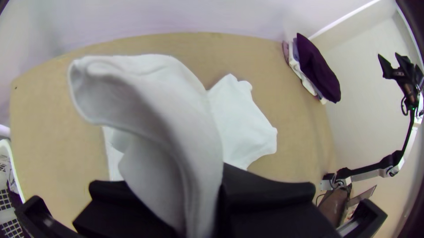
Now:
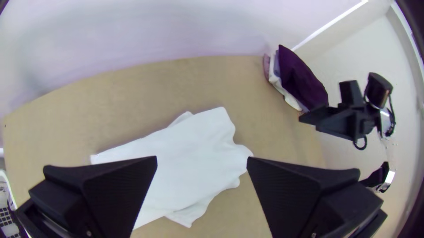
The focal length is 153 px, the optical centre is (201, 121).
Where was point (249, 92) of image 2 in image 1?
[273, 71]
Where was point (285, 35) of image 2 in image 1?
[300, 26]
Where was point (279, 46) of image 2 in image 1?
[297, 34]
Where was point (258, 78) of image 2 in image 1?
[279, 60]
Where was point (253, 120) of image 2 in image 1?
[278, 96]
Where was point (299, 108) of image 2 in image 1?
[314, 93]
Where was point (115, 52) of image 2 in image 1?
[147, 21]
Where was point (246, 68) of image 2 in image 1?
[269, 50]
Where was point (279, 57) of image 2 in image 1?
[298, 44]
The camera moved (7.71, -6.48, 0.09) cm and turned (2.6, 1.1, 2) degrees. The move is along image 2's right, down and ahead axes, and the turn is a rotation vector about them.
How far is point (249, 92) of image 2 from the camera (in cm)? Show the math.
Same point in image 1: (273, 71)
Lens distortion: too large to triangulate
Estimated depth ≈ 47.5 cm
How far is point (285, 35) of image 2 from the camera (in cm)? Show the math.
Same point in image 1: (300, 26)
Lens distortion: too large to triangulate
Estimated depth ≈ 62.6 cm
